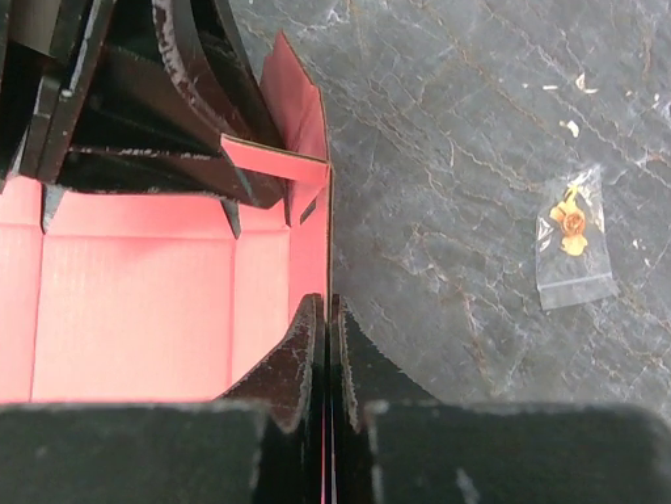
[INFO] the spot at (72, 45) distance from lens: 11 centimeters
[INFO] spatial distance the spot at (250, 20) to the spot at (188, 38): 12 centimeters
[INFO] distance the spot at (561, 397) to the spot at (402, 386): 18 centimeters
[INFO] depth reading for the spot at (418, 57): 24 centimeters
[INFO] depth reading for the spot at (250, 20): 24 centimeters
[INFO] measured depth of the spot at (402, 386): 9 centimeters
[INFO] the spot at (555, 473) camera distance: 3 centimeters
[INFO] estimated depth of the spot at (188, 38): 13 centimeters
